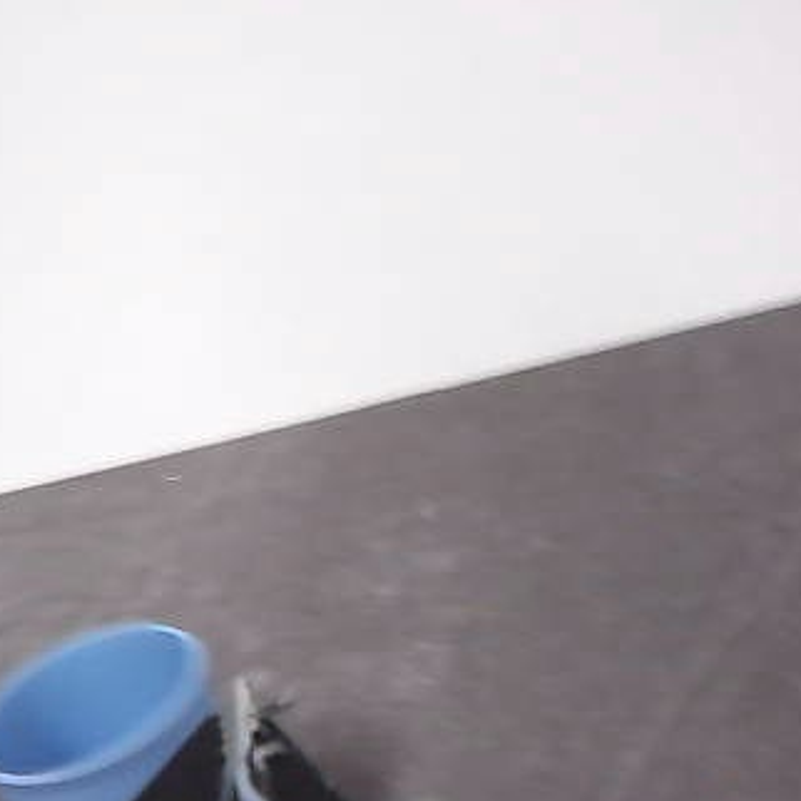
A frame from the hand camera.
Would the gripper have to move left or right to meet the cup @ (85,720)? Relative to the gripper, the cup @ (85,720) is on the left.
How far must I push the gripper forward so the fingertips line up with the cup @ (85,720)? Give it in m. The approach-axis offset between the TCP and the cup @ (85,720) is 0.243 m.
